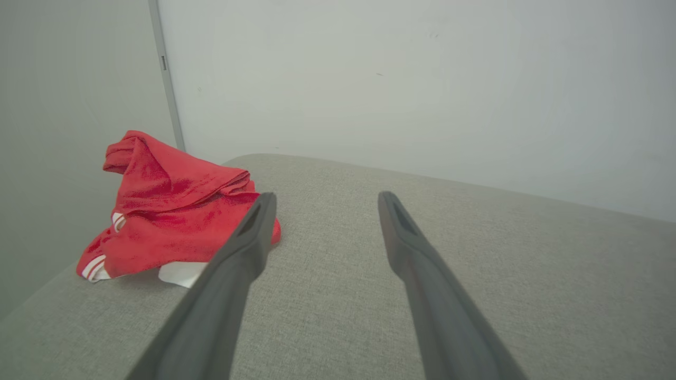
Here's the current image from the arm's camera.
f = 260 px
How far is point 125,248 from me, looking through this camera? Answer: around 0.229 m
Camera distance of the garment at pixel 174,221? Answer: around 0.266 m
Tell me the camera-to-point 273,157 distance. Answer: around 0.549 m
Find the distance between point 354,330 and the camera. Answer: around 0.215 m
